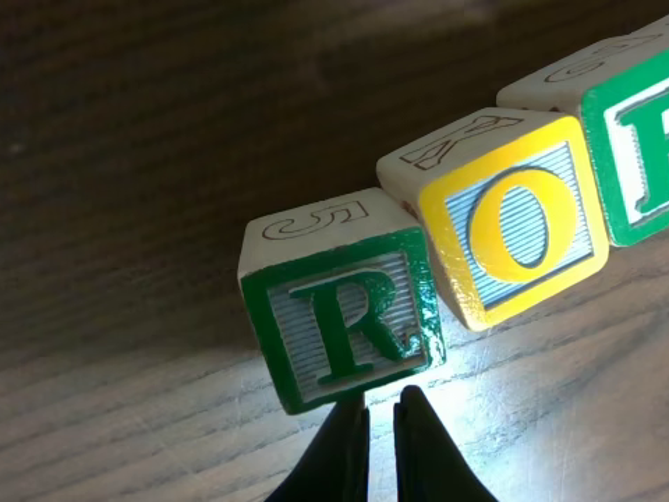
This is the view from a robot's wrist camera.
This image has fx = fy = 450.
- depth of the surface at (x=452, y=428)
- Seen from the camera, the surface at (x=452, y=428) lies at a depth of 4.9 inches.
- depth of the surface at (x=170, y=73)
- Seen from the camera, the surface at (x=170, y=73) lies at a depth of 3.4 inches.
- depth of the surface at (x=149, y=50)
- Seen from the camera, the surface at (x=149, y=50) lies at a depth of 3.4 inches.
- depth of the surface at (x=501, y=444)
- Seen from the camera, the surface at (x=501, y=444) lies at a depth of 5.0 inches.
- depth of the surface at (x=423, y=253)
- Seen from the camera, the surface at (x=423, y=253) lies at a depth of 2.8 inches.
- depth of the surface at (x=124, y=108)
- Seen from the camera, the surface at (x=124, y=108) lies at a depth of 3.5 inches.
